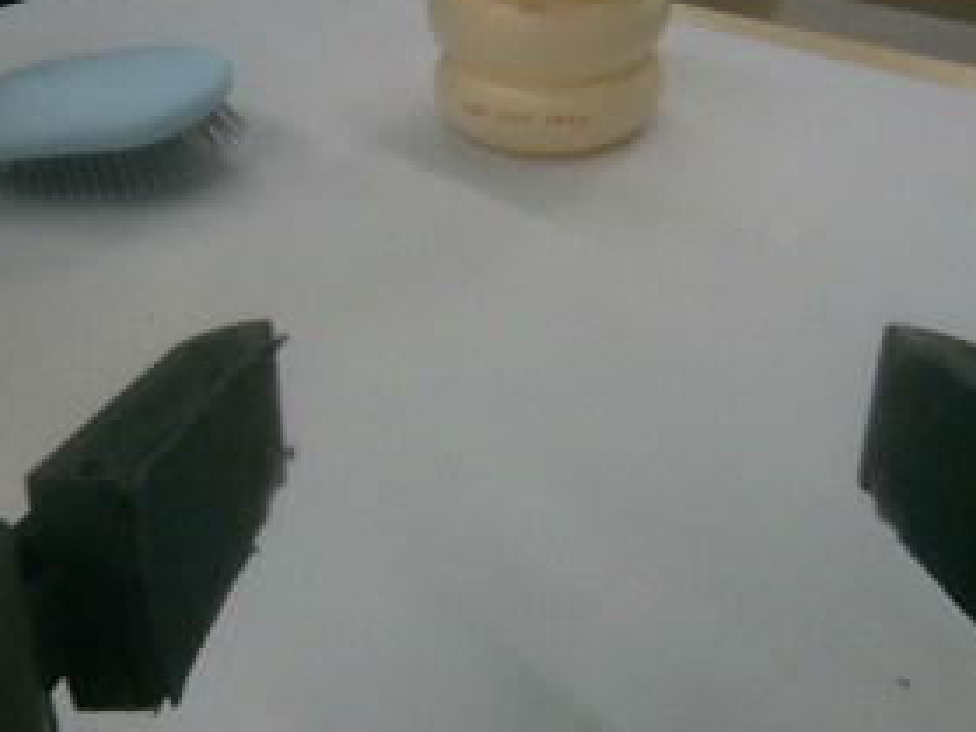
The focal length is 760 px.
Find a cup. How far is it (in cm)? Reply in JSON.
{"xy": [550, 12], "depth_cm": 28.7}
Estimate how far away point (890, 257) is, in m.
0.269
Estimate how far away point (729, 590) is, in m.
0.168
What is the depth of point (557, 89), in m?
0.307
